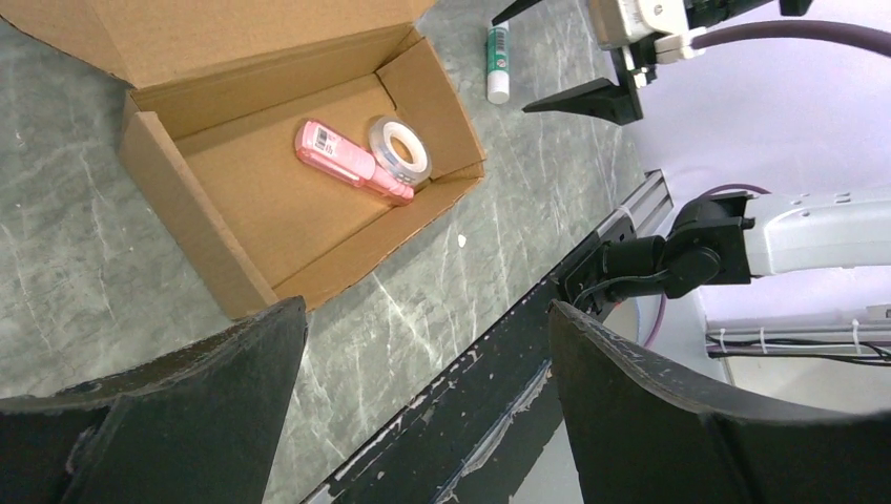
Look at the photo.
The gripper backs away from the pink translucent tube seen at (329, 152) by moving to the right.
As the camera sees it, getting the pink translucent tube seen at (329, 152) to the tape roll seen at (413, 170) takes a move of 2 inches right, 0 inches down and 1 inch forward.
